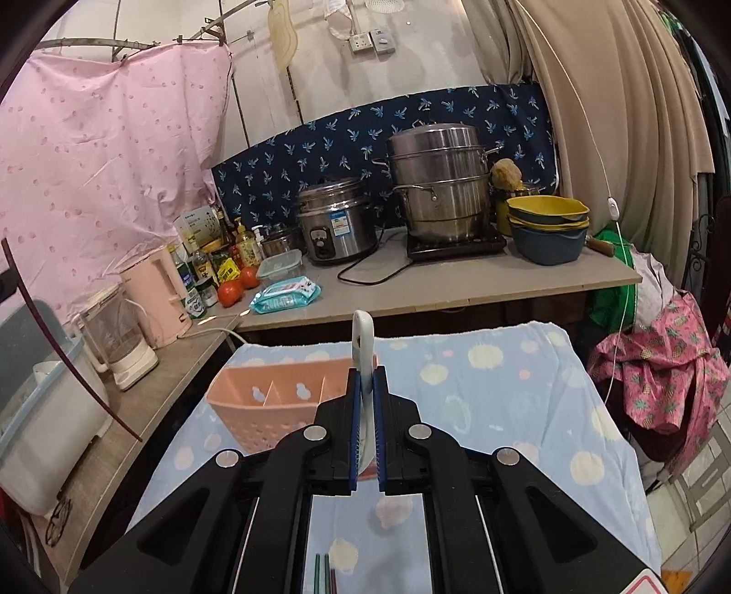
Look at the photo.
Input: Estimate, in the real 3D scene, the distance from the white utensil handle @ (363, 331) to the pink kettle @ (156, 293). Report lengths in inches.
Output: Just about 29 in.
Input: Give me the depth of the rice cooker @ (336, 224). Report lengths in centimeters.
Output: The rice cooker @ (336, 224) sits about 84 cm away.
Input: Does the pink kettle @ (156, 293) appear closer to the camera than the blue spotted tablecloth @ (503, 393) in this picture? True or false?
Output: false
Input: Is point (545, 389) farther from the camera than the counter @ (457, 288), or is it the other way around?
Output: The counter @ (457, 288) is more distant.
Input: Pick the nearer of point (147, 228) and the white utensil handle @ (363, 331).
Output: Looks like the white utensil handle @ (363, 331).
